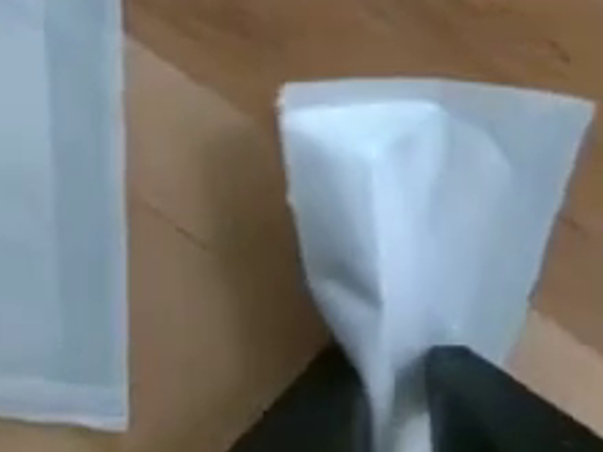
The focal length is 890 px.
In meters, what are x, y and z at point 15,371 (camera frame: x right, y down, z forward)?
(-0.040, 0.020, 0.126)

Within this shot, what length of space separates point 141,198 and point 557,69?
0.055 m

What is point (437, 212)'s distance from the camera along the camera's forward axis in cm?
10.2

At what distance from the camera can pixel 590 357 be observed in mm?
124

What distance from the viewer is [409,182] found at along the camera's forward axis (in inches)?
3.84

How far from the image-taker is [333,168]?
0.095m

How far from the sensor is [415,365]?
104 mm

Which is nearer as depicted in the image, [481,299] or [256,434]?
[256,434]

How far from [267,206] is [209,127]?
0.013 metres

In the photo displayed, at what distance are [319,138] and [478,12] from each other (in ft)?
0.089

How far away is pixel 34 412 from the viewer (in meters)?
0.129

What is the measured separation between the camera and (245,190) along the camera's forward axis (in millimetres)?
115

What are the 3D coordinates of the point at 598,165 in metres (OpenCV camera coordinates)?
(0.038, -0.008, 0.113)

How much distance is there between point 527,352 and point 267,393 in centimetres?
3.7

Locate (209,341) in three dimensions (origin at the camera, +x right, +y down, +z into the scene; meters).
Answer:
(-0.013, 0.016, 0.124)

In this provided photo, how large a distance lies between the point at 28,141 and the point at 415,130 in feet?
0.160

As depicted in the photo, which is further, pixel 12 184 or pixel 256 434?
pixel 12 184

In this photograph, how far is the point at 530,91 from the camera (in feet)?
0.350

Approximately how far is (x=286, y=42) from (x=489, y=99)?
0.99 inches

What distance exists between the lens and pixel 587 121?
0.109 meters
